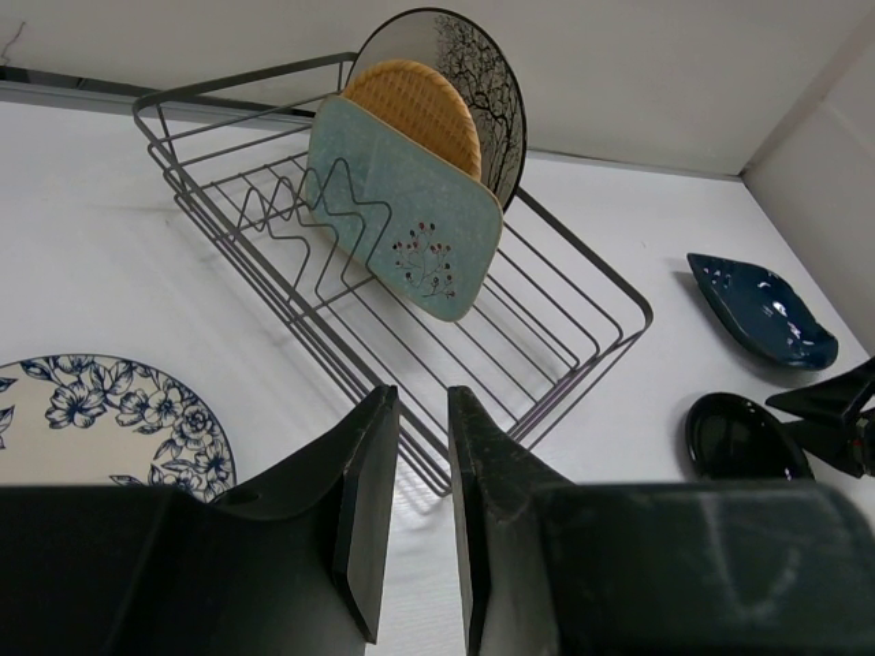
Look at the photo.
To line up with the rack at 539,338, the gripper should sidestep right.
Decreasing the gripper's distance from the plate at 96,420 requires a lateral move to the left.
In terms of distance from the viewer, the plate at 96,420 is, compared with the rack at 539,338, closer.
